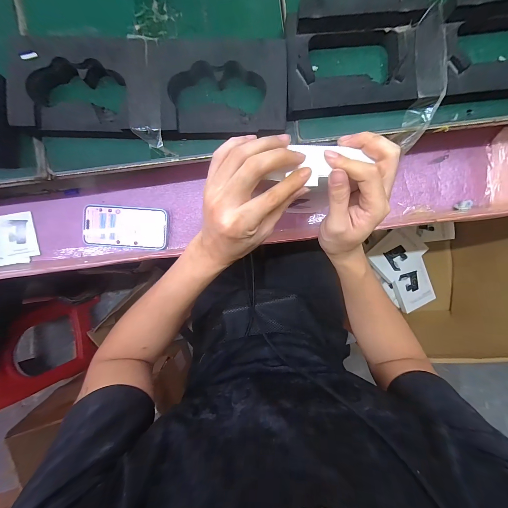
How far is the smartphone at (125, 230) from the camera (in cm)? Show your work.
Edge pixels: (83, 224), (168, 230)
Real size across the view ≈ 16.7 cm
Size in the image = √((168 − 83)² + (230 − 224)²) = 85 px
Focal length ≈ 230 px
Depth = focal length × real size ÷ size in the image = 230 × 16.7 ÷ 85 = 45.2 cm
